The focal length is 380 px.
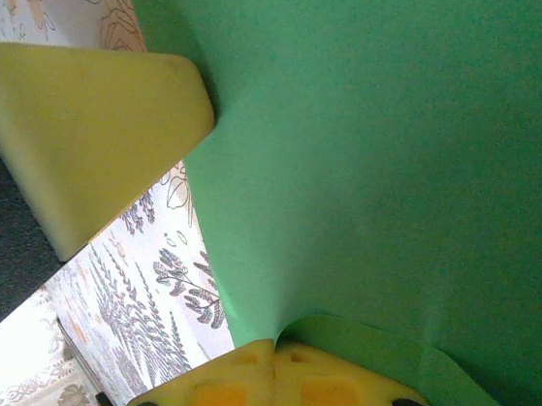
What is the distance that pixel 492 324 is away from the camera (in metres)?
0.049

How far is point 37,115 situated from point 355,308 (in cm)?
6.1

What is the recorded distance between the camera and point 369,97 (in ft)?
0.172

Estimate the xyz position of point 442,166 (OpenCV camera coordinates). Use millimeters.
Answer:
(22, -5, 47)

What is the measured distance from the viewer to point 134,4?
9.0 centimetres

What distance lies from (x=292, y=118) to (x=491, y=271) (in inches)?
1.47

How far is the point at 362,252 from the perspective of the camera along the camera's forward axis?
62 mm

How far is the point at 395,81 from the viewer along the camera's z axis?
0.049 m

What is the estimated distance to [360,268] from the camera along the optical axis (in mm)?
64

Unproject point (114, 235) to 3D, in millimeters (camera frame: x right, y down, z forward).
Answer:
(-72, 15, 174)

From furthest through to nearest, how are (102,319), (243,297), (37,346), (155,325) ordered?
(37,346), (102,319), (155,325), (243,297)

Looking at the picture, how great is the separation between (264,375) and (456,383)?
1.31 inches

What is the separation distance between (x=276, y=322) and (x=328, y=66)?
0.196ft

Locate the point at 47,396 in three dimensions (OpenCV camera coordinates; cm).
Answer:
(-38.5, 33.4, 63.3)

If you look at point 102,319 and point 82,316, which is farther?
point 82,316

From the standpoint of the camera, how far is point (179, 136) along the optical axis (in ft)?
0.238

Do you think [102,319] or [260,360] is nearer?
[260,360]

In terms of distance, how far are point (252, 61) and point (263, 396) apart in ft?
0.191

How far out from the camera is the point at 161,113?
0.070 meters

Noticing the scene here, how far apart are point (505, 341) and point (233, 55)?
0.207ft

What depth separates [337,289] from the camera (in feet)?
0.229

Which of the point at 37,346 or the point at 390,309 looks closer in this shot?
the point at 390,309

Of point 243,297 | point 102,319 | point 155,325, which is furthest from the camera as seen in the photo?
point 102,319
